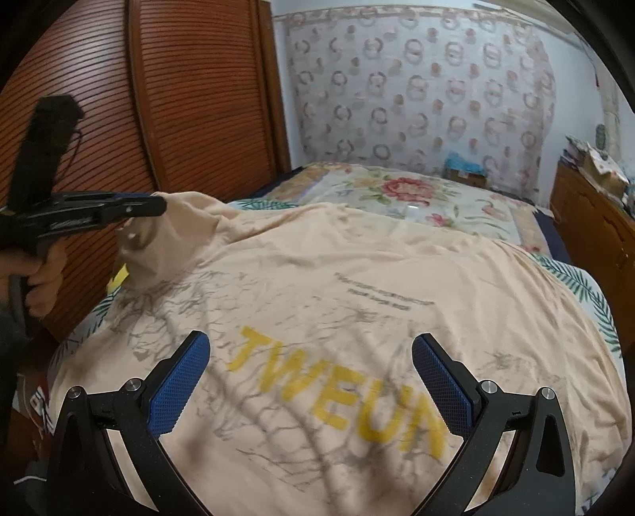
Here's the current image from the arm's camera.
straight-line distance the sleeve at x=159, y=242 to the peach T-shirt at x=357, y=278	0.219 meters
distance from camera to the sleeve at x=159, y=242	0.236 meters
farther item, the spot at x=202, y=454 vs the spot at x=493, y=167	The spot at x=493, y=167
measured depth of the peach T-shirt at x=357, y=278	0.239 meters
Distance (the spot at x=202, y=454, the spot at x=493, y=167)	2.127 meters
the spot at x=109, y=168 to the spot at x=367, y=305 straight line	0.852 meters
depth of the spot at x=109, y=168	0.547 meters
